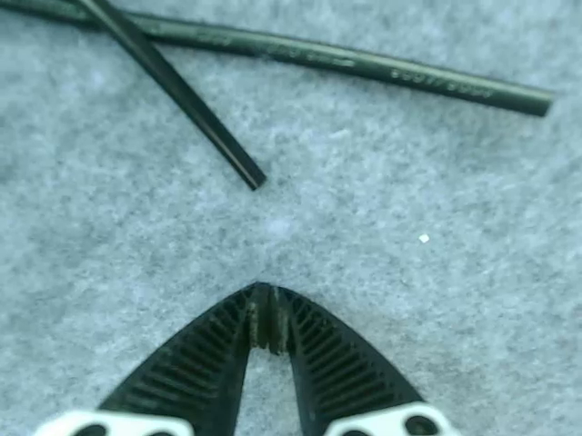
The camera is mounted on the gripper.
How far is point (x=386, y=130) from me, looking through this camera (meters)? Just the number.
0.093

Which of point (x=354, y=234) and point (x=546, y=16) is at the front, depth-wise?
point (x=546, y=16)

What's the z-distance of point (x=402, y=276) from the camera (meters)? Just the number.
0.109

